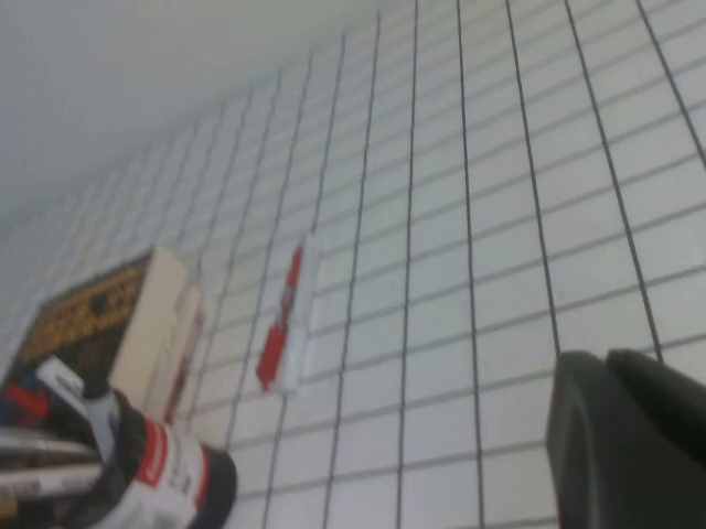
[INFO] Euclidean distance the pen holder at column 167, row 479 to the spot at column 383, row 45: 504 millimeters
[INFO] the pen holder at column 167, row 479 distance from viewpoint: 397 millimeters
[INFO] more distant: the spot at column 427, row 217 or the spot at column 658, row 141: The spot at column 427, row 217
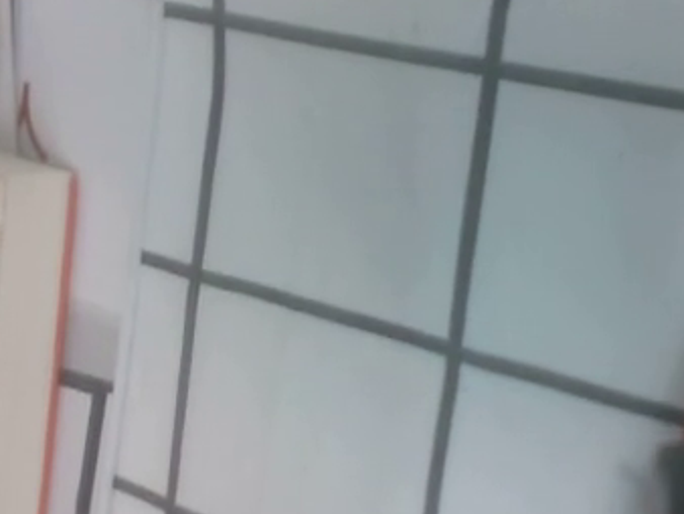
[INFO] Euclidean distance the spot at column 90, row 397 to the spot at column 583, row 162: 100 millimeters
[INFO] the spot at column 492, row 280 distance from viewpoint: 170 millimeters
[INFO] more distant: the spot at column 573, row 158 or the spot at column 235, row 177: The spot at column 235, row 177
